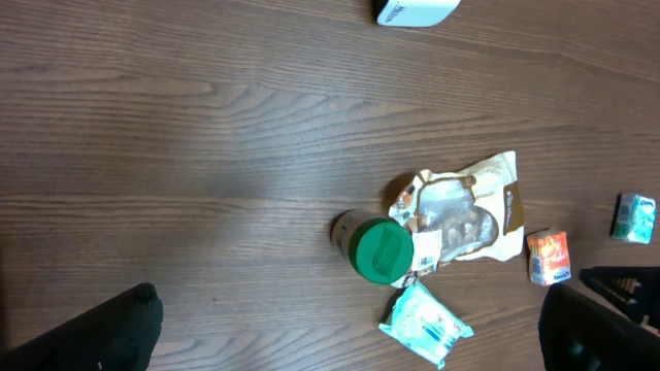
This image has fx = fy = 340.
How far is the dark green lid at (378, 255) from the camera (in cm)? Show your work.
Physical size ≈ 6.3 cm
Endpoints: (367, 279), (395, 223)
Apparent size = √((395 - 367)² + (279 - 223)²) = 63 px
Depth = focal length × physical size / apparent size = 340 × 6.3 / 63 = 34.0 cm
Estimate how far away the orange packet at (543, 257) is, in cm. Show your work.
Physical size ≈ 5.3 cm
Endpoints: (530, 259), (568, 256)
Apparent size = √((568 - 530)² + (259 - 256)²) = 38 px
Depth = focal length × physical size / apparent size = 340 × 5.3 / 38 = 47.4 cm
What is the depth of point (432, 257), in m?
0.418
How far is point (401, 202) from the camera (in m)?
0.404
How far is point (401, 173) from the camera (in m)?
0.432
